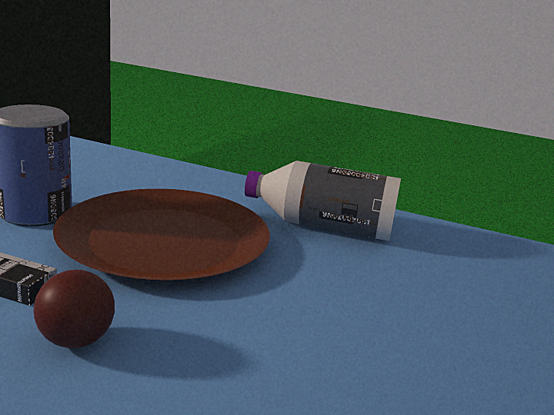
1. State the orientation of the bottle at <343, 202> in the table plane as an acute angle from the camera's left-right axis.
about 14 deg
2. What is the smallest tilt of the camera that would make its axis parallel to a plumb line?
about 67 deg
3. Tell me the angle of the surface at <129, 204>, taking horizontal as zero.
about 23 deg
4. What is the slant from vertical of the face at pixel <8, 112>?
about 90 deg
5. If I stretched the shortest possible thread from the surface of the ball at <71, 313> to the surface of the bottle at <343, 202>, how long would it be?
about 249 millimeters
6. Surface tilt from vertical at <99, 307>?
about 25 deg
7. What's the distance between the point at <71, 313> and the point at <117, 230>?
about 214 millimeters
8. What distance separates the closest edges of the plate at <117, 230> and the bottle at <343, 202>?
about 12 millimeters
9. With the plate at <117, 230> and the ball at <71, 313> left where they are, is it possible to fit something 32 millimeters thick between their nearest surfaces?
yes
